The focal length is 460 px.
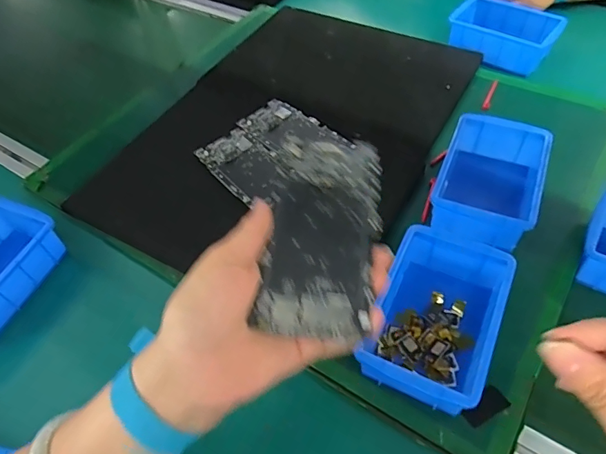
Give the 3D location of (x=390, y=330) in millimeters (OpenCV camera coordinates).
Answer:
(80, 94, 417)

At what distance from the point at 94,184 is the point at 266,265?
35.7 cm

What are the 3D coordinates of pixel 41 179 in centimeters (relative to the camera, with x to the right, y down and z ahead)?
(-33.1, -6.0, 57.9)

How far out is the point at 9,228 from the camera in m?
0.536

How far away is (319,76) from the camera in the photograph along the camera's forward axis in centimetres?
67.2

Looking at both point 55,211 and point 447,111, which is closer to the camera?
point 55,211

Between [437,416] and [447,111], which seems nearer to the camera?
[437,416]

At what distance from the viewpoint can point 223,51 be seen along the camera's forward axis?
0.739m

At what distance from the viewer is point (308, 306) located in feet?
0.899

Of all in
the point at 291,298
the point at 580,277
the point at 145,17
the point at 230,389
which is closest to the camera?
the point at 230,389

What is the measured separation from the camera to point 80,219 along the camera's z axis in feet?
1.781

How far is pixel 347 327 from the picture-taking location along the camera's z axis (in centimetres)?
26.7

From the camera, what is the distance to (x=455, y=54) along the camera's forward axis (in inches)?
26.14

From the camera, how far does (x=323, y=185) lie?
327 millimetres

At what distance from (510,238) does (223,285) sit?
31.8cm

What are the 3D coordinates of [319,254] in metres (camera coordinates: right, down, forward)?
(0.011, 0.018, 0.296)

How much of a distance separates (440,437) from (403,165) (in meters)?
0.300

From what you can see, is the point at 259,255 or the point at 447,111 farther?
the point at 447,111

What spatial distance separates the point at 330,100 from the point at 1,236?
1.459ft

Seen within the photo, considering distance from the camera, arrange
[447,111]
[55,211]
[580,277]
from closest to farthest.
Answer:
1. [580,277]
2. [55,211]
3. [447,111]

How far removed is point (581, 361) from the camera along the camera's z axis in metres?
0.216

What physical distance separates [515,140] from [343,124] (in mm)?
206
